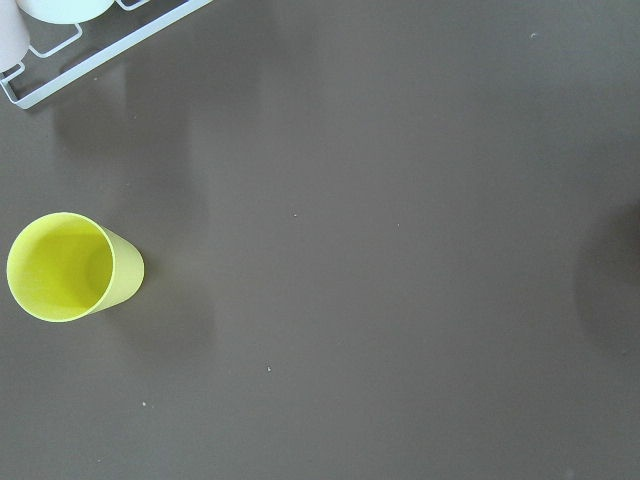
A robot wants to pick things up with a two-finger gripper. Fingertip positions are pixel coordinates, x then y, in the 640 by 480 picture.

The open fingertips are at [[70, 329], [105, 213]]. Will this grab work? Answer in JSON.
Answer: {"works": true}

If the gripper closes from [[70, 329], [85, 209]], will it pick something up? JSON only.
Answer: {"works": true}

